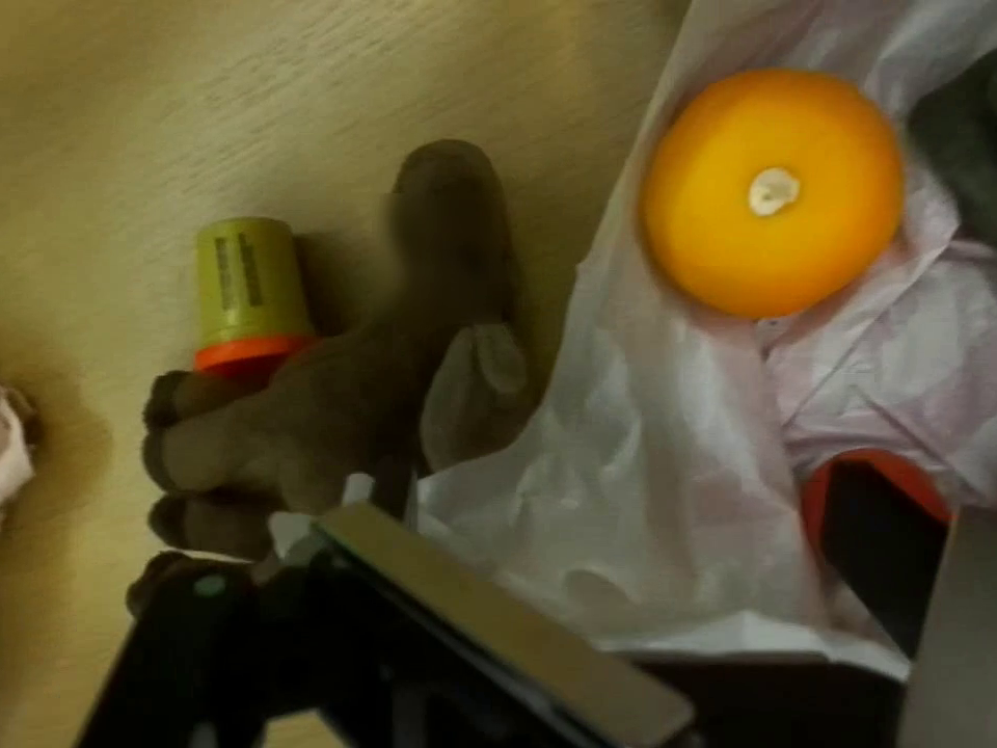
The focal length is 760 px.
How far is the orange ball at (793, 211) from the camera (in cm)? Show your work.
Actual size: about 7.1 cm
Opposite edges: (684, 111), (861, 273)
Size in pixels = sqrt((861 - 684)^2 + (273 - 111)^2) = 240 px
Depth = focal length * actual size / size in pixels = 760 * 7.1 / 240 = 22.5 cm
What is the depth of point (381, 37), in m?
0.30
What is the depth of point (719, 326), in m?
0.26
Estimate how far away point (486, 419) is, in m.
0.25
